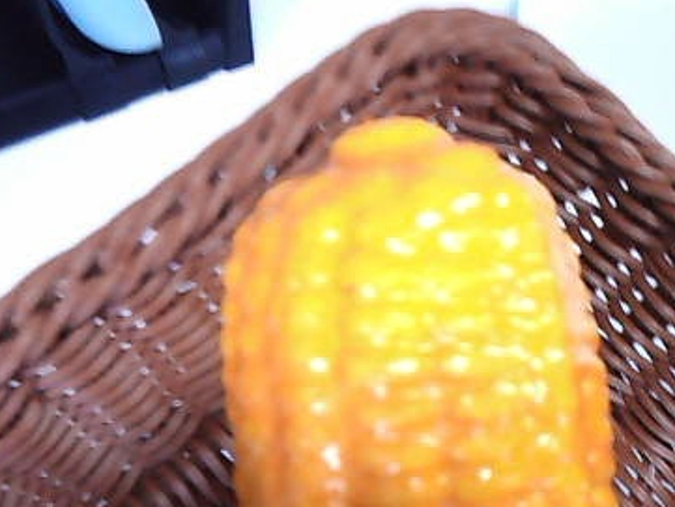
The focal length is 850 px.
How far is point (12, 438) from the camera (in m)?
0.236
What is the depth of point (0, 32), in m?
0.430
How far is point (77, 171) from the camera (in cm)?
41.3
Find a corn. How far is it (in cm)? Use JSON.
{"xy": [416, 376], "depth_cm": 9.3}
